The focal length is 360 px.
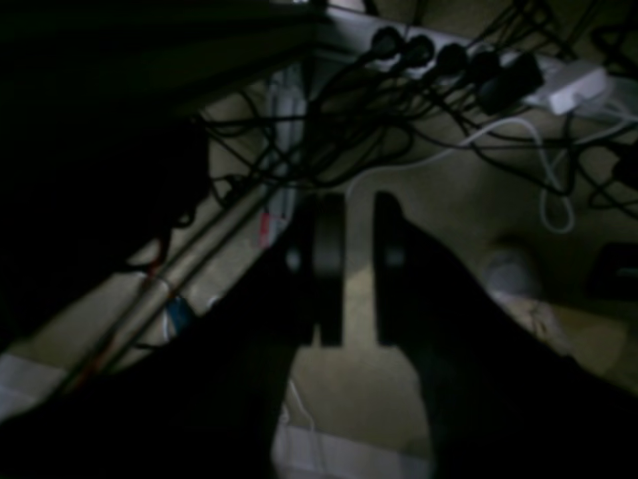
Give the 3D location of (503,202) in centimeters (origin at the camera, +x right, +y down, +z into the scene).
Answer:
(26.8, -5.4, 50.6)

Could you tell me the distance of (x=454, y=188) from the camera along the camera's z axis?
1.682ft

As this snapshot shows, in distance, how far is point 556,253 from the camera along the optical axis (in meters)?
0.519

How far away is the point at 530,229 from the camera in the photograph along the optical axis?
514 mm

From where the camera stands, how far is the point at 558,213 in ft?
1.625

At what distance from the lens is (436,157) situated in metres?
0.500

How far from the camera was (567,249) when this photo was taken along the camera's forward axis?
512 mm

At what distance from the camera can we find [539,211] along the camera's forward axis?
0.500m

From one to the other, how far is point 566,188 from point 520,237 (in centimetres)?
9.2

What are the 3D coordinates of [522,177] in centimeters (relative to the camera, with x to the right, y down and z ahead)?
(28.5, -8.6, 48.4)

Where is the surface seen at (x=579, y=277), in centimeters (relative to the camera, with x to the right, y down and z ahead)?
(40.3, 5.8, 52.6)

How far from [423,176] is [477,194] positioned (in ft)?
0.272

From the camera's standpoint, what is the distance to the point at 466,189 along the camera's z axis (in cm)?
51.0

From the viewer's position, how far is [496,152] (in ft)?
1.568
